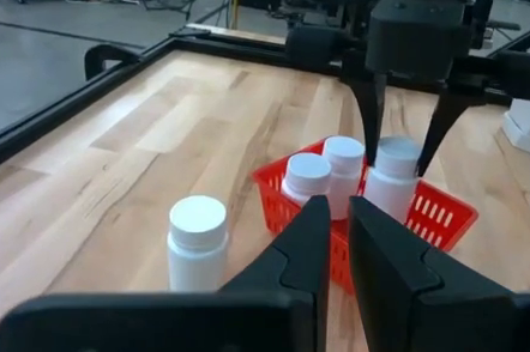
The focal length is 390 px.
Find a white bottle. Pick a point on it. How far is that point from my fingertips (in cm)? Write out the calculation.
Where the fingertips would meet: at (340, 212), depth ≈ 11.0 cm
White bottle: at (198, 236), depth ≈ 23.7 cm
Ahead = object depth − fingertip depth = 23.7 − 11.0 = 12.7 cm
Right of the fingertips ≈ -7.5 cm
Down from the fingertips ≈ 3.7 cm
Total distance = √(ahead² + right² + down²) = √(12.7² + (-7.5)² + 3.7²) = 15.2 cm
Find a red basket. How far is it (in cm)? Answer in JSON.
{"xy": [440, 217], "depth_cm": 33.0}
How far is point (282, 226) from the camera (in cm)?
32.5
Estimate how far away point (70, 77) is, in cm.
251.7
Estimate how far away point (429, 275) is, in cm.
6.2
